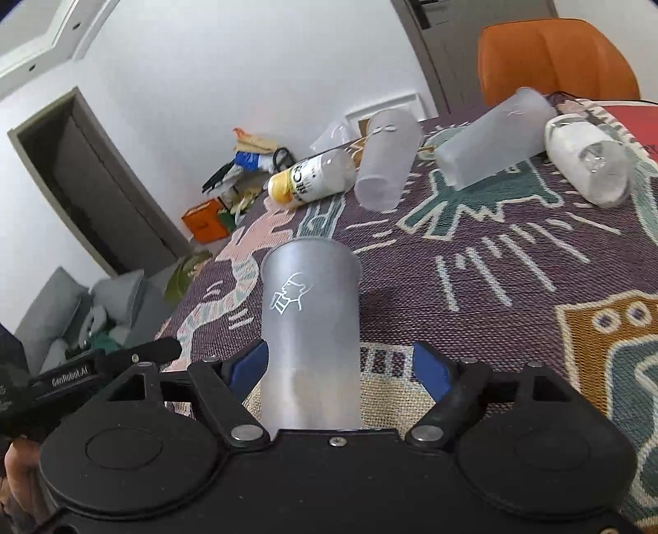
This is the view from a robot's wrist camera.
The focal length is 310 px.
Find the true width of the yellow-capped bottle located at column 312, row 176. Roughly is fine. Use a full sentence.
To fit around the yellow-capped bottle located at column 312, row 176, the fingers should spread 6 centimeters.
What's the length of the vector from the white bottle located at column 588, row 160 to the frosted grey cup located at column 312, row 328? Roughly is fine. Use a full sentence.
The direct distance between the white bottle located at column 588, row 160 and the frosted grey cup located at column 312, row 328 works out to 27 centimeters.
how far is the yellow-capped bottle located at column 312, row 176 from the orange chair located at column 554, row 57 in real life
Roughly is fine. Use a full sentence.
A straight line from the orange chair located at column 554, row 57 to the yellow-capped bottle located at column 312, row 176 would be 73 centimeters long.
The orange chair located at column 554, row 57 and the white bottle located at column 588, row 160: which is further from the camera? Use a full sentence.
Ranking the orange chair located at column 554, row 57 and the white bottle located at column 588, row 160 by depth, the farther comes out as the orange chair.
